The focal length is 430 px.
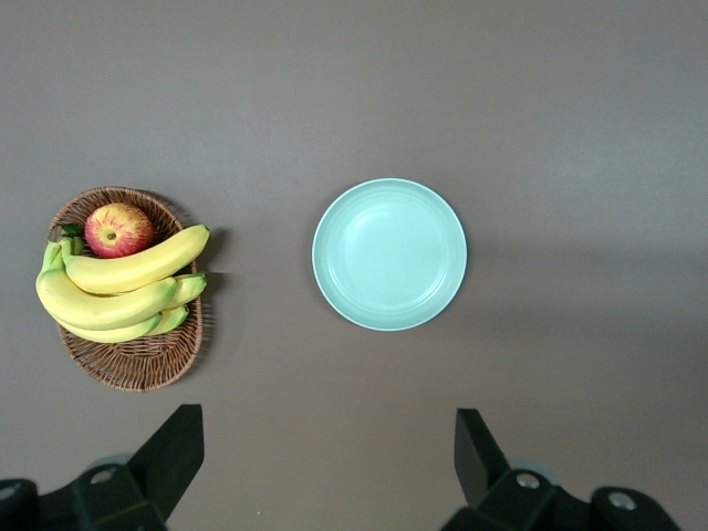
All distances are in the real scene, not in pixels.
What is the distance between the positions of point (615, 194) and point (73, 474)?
87.9 cm

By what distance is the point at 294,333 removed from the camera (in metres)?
0.601

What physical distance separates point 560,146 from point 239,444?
60.8 centimetres

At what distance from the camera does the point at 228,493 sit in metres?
0.647

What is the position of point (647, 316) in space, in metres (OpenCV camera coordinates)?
(0.393, 0.063, 0.575)

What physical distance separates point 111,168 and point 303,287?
0.304m

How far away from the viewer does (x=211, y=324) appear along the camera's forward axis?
1.981ft

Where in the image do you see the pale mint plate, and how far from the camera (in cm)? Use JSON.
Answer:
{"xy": [389, 256], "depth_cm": 57.2}

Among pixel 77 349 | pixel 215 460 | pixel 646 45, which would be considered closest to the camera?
pixel 646 45

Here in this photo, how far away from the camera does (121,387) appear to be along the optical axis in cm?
59.0

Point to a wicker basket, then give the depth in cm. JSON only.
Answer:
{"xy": [127, 361], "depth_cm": 60.6}

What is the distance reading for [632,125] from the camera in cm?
53.8

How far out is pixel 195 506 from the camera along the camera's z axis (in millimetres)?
653

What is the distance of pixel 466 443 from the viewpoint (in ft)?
0.439

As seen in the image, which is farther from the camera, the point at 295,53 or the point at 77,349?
the point at 77,349

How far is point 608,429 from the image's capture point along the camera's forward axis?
0.602m

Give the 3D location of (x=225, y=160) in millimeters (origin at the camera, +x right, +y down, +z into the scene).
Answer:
(-175, -145, 567)

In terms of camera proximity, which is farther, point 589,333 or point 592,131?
point 589,333

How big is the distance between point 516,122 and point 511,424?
1.356 ft
